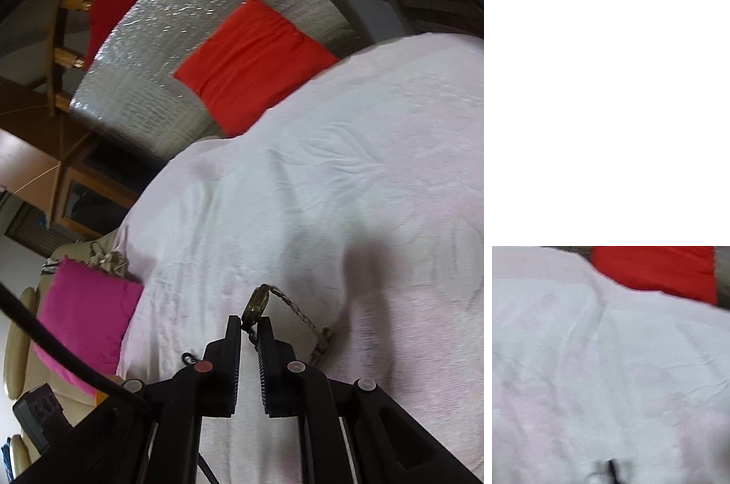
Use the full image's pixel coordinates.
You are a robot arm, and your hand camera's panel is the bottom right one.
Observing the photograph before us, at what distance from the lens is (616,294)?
0.498 meters

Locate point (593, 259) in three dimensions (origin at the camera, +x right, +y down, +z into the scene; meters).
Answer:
(-0.052, -0.302, 0.678)

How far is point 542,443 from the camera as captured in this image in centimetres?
18.6

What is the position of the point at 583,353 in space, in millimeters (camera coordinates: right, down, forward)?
(-32, -14, 301)

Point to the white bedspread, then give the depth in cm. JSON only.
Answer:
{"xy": [545, 359], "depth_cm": 28.1}

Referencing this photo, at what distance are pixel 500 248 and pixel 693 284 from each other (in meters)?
0.522

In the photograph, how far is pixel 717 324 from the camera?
49.3 centimetres

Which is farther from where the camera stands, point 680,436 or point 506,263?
point 506,263

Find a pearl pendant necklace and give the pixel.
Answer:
(614, 482)

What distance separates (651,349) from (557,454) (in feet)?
0.673

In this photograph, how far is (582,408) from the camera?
0.741 ft

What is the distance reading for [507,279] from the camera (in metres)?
0.403

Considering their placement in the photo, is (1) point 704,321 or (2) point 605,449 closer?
(2) point 605,449

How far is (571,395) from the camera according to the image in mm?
238

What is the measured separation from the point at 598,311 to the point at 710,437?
0.868 feet

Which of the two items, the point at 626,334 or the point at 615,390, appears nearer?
the point at 615,390

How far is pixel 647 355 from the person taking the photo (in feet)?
1.056

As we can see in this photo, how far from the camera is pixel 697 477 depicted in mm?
183

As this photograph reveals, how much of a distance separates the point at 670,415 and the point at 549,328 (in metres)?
0.205
